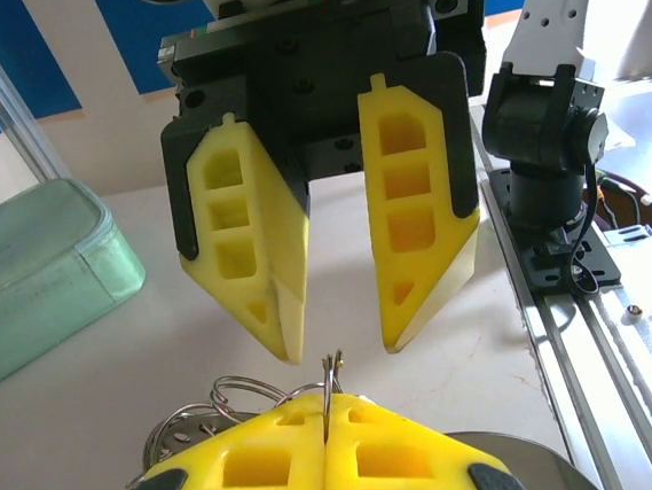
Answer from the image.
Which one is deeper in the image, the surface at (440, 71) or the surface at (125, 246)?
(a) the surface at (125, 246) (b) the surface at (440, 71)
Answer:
(a) the surface at (125, 246)
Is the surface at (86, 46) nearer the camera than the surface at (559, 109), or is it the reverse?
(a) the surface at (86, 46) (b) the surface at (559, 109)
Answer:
(b) the surface at (559, 109)
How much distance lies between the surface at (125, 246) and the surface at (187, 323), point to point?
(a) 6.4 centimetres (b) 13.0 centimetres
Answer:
(b) 13.0 centimetres
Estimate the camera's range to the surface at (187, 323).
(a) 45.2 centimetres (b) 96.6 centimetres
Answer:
(a) 45.2 centimetres
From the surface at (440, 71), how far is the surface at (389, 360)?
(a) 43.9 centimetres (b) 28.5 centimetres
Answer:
(b) 28.5 centimetres
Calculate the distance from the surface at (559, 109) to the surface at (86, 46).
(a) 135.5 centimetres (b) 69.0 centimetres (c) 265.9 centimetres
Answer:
(b) 69.0 centimetres
